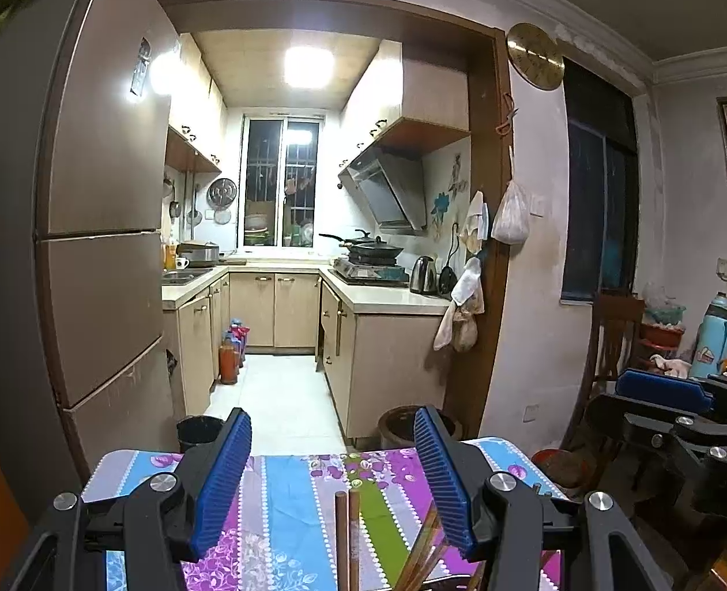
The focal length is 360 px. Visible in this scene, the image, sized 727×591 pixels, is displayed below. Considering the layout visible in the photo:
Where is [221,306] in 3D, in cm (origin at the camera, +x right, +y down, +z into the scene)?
(-103.9, 7.3, 247.1)

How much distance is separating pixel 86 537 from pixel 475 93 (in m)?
1.848

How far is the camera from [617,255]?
1.725 meters

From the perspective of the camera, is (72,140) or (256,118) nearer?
(72,140)

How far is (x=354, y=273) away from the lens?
2.130 metres

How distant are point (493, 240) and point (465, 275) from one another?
0.659ft

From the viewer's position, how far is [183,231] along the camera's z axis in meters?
2.918

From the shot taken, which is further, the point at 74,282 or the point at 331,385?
the point at 331,385

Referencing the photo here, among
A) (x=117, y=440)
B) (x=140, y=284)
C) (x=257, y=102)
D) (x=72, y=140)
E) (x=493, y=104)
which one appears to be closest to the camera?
(x=72, y=140)

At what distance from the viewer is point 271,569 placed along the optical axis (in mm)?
315

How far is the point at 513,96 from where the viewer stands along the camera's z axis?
127.8 centimetres

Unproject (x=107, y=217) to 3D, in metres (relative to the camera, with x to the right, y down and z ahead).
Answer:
(-0.584, -0.193, 0.654)

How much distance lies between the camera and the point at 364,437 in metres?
1.749

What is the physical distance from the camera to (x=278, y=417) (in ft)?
6.600

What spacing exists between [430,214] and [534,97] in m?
0.992

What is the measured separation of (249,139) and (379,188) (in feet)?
5.316

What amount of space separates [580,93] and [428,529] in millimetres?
2158

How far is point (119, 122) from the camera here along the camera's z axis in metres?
0.632

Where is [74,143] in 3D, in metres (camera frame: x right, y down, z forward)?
(-0.555, -0.317, 0.479)

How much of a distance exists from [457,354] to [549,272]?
1.960 ft

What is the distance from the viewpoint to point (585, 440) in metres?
1.585

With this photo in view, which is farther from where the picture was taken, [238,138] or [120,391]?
[238,138]

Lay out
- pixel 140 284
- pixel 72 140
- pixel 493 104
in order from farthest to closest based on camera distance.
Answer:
pixel 493 104 > pixel 140 284 > pixel 72 140
